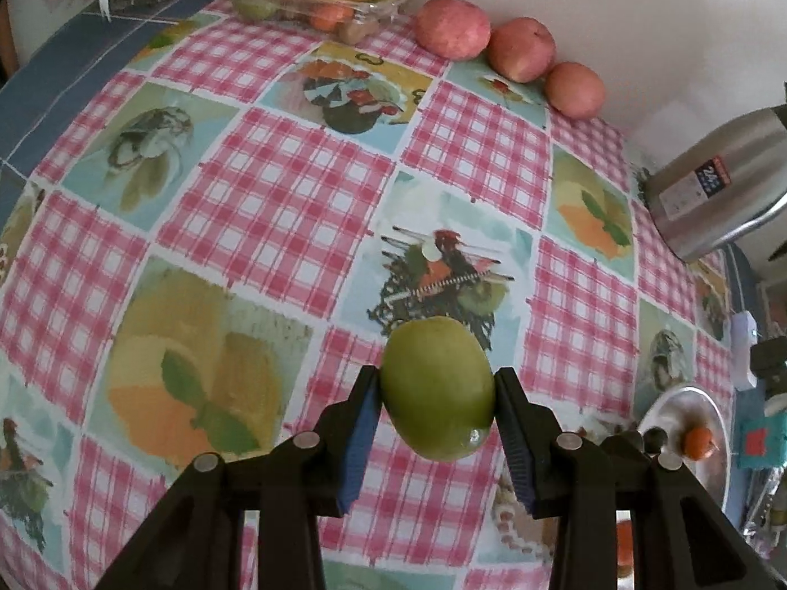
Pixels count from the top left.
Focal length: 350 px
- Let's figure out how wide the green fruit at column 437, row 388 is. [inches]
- 1.4 in.
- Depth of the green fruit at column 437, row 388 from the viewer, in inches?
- 3.8 in.
